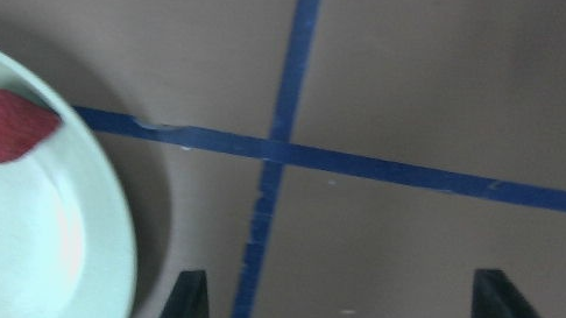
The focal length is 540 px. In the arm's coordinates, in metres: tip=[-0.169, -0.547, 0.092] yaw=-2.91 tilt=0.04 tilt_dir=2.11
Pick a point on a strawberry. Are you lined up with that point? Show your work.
Strawberry: at (2, 126)
Spot straight below the gripper: (327, 197)
Gap right in the image ≈ -0.126 m
Gap up in the image ≈ 0.040 m
Image right, in the arm's axes = (cos(yaw), sin(yaw)) = (cos(-2.91), sin(-2.91)) = (-0.973, -0.230)
Image up, in the arm's axes = (-sin(yaw), cos(yaw)) = (0.230, -0.973)
Move = gap right × image right + gap up × image up = -0.126 × (-0.973, -0.230) + 0.040 × (0.230, -0.973) = (0.132, -0.010) m
New position = tip + move = (-0.169, -0.547) + (0.132, -0.010) = (-0.037, -0.557) m
Length of the move = √(0.132² + (-0.010)²) = 0.132 m
Lined up (within 0.02 m)? 0.132 ≥ 0.02, so no
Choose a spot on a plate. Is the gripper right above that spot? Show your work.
Plate: at (33, 283)
Spot straight below the gripper: (327, 197)
Gap right in the image ≈ -0.138 m
Gap up in the image ≈ -0.038 m
Image right, in the arm's axes = (cos(yaw), sin(yaw)) = (cos(-2.91), sin(-2.91)) = (-0.973, -0.230)
Image up, in the arm's axes = (-sin(yaw), cos(yaw)) = (0.230, -0.973)
Move = gap right × image right + gap up × image up = -0.138 × (-0.973, -0.230) + (-0.038) × (0.230, -0.973) = (0.126, 0.069) m
New position = tip + move = (-0.169, -0.547) + (0.126, 0.069) = (-0.043, -0.478) m
Length of the move = √(0.126² + 0.069²) = 0.144 m
Lined up (within 0.02 m)? 0.144 ≥ 0.02, so no
